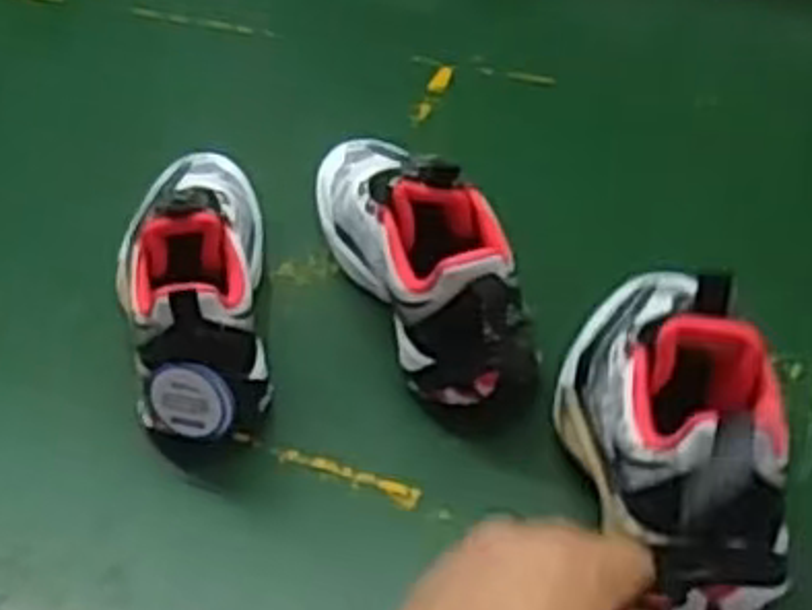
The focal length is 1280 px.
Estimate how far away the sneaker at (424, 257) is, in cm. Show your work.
Opposite edges: (352, 139), (509, 407)
Real size parallel to the image plane ≈ 19.4 cm
Size in pixels = √((509 - 352)² + (407 - 139)²) = 311 px
Distance from the camera = focal length · real size / size in pixels = 1280 · 19.4 / 311 = 79.8 cm
